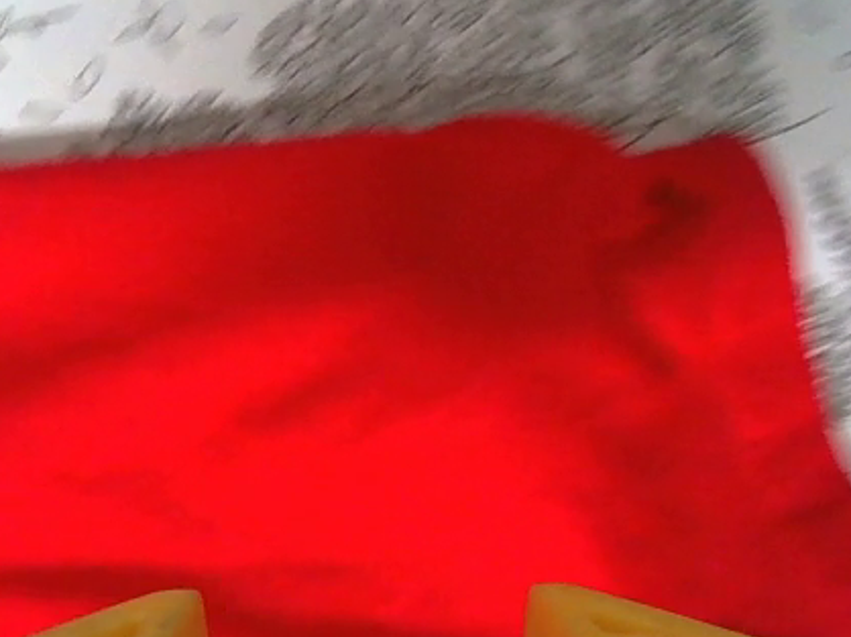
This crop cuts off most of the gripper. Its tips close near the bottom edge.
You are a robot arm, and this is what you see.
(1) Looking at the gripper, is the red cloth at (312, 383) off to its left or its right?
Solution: left
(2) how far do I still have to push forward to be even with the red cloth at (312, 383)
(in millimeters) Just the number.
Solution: 75
